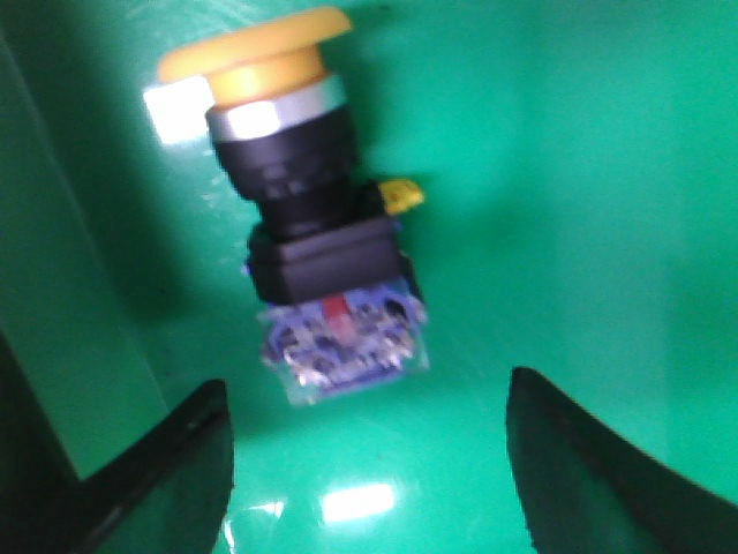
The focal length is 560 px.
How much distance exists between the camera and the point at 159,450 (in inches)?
3.36

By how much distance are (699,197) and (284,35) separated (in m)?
0.12

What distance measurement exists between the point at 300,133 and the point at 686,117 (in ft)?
0.33

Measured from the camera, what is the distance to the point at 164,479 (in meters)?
0.08

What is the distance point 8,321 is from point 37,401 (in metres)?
0.02

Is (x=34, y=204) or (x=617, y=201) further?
(x=617, y=201)

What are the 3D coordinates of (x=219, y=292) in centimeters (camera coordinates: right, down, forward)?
(-4.1, 0.7, 15.1)

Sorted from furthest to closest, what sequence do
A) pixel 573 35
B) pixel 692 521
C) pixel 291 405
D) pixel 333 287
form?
1. pixel 291 405
2. pixel 573 35
3. pixel 333 287
4. pixel 692 521

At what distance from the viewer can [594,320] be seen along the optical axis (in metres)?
0.16

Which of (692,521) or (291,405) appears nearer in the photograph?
(692,521)

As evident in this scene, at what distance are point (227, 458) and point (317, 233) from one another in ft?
0.15

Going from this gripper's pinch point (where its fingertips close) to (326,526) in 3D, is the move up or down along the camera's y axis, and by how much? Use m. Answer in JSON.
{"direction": "down", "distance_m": 0.050}

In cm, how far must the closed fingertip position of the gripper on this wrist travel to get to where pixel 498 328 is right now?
5.6

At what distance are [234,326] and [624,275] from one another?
0.11 meters

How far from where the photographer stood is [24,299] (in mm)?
121

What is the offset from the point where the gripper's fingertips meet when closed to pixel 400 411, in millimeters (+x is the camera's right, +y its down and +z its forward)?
(7, 11, 49)

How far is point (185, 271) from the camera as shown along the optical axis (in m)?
0.15

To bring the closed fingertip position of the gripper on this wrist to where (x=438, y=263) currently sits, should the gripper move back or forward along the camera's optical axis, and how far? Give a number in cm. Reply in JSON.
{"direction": "forward", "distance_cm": 3.4}

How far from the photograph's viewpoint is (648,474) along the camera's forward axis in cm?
7.7

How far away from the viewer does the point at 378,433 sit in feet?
0.55

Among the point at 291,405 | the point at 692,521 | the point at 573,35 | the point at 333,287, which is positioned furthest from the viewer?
the point at 291,405

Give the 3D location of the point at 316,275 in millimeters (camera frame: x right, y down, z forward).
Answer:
(-11, 2, 108)

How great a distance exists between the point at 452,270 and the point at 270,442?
0.07 m

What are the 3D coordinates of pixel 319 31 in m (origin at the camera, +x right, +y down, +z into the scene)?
(-0.009, -0.040, 0.096)

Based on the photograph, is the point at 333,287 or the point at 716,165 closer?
the point at 333,287

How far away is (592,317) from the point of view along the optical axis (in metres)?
0.16

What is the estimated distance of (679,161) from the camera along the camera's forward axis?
14.5cm
